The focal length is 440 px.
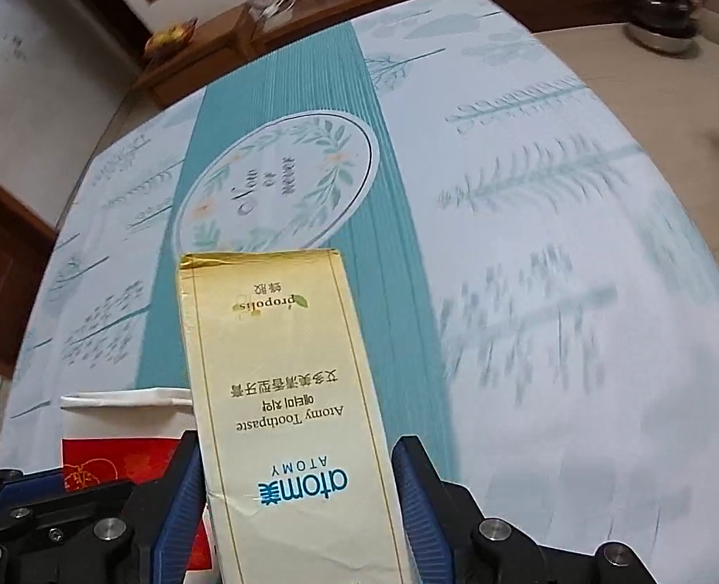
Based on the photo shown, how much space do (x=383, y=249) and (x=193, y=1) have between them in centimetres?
190.3

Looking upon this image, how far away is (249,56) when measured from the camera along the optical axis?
1.45m

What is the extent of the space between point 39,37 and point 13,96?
559 mm

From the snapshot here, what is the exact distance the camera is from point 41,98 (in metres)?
1.95

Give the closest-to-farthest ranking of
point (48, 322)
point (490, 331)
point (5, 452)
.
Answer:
point (490, 331) → point (5, 452) → point (48, 322)

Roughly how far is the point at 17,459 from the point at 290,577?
1.213 feet

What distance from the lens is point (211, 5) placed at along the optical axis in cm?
153.3

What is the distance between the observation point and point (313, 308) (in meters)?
0.11

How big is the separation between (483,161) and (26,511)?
1.002 feet

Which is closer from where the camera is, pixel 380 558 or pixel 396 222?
pixel 380 558

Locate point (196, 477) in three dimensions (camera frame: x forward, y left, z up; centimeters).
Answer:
(8.9, 3.7, -4.3)

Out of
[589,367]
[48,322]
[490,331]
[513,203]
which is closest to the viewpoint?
[589,367]

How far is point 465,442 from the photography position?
0.19 metres

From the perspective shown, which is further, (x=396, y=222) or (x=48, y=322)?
(x=48, y=322)

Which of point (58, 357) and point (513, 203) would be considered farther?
point (58, 357)

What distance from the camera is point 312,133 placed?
0.36 metres

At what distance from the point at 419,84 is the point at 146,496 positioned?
0.37 metres

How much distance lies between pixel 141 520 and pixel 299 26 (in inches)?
69.47

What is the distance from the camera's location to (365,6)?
4.607ft

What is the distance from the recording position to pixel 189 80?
146.6 centimetres

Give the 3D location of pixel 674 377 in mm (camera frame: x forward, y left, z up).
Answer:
(166, -153, -34)

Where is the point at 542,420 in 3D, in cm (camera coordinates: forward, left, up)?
(18.1, -8.5, -5.6)

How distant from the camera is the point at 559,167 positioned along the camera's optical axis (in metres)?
0.25
